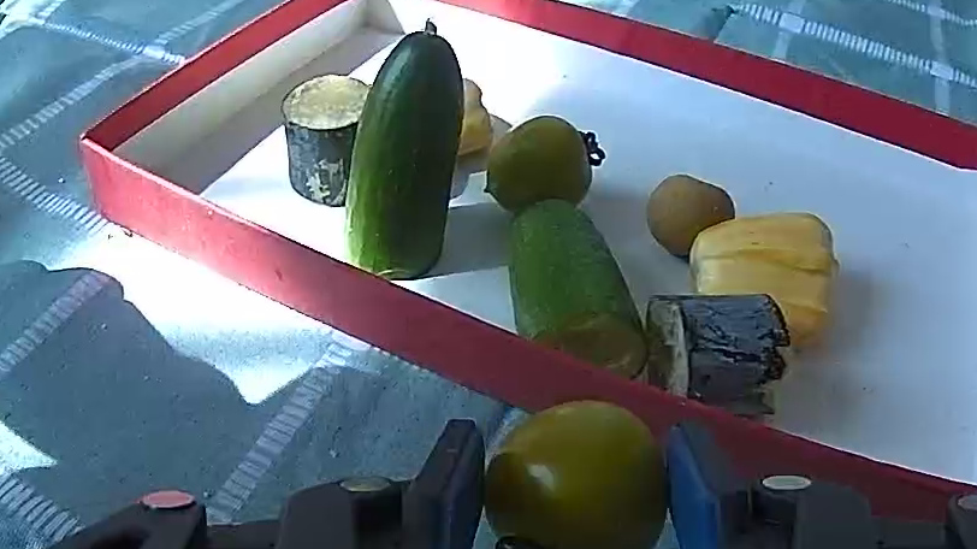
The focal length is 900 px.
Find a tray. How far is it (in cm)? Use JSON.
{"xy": [919, 394], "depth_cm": 27.4}
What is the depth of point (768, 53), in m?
0.455
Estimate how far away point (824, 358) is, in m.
0.283
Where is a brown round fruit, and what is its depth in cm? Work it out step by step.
Pixel: (686, 204)
Opposite edges: (653, 237), (714, 186)
Size in pixels = √((714 - 653)² + (237 - 186)²) = 80 px
Physical size ≈ 2.7 cm
Depth = focal length × physical size / size in pixels = 900 × 2.7 / 80 = 30.4 cm
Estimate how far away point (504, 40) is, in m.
0.403
